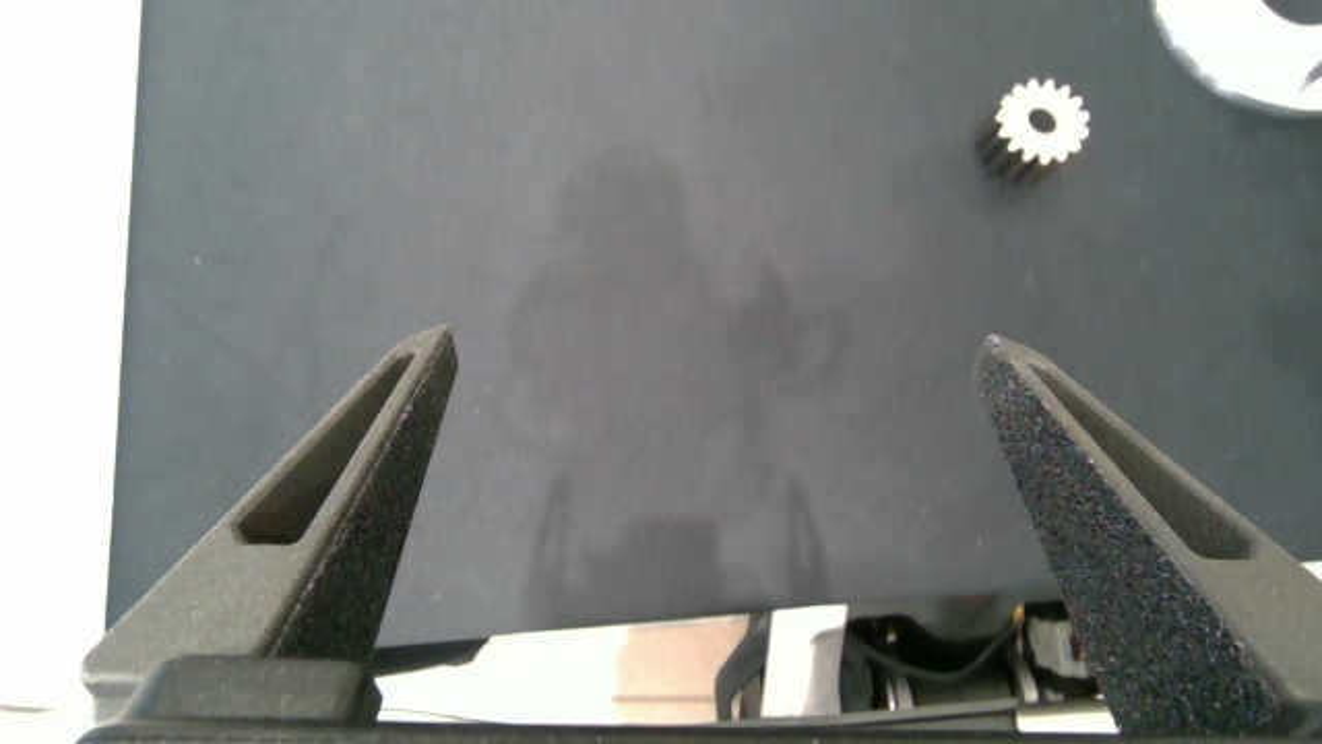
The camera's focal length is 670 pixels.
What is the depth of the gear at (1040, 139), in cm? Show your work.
Real span ≈ 3.9 cm
Edge pixels: (1002, 101), (1062, 161)
Apparent span = √((1062 - 1002)² + (161 - 101)²) = 85 px
Distance = focal length × real span / apparent span = 670 × 3.9 / 85 = 30.7 cm
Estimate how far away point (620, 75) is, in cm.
34.5
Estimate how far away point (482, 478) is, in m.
0.311
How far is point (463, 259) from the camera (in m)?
0.329
